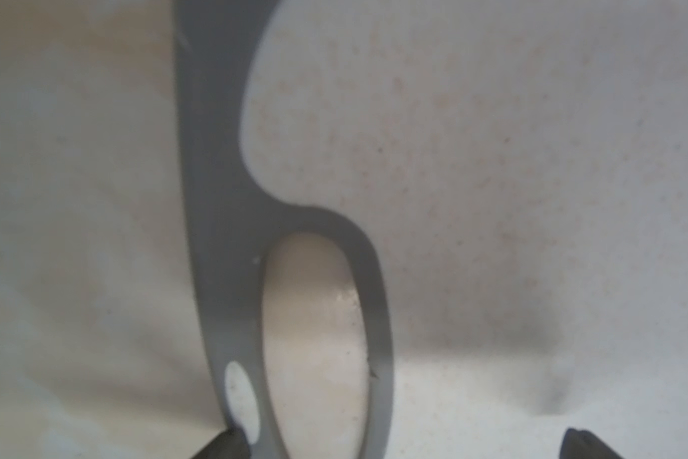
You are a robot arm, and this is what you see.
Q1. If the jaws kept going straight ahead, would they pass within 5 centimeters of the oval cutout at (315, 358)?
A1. Yes.

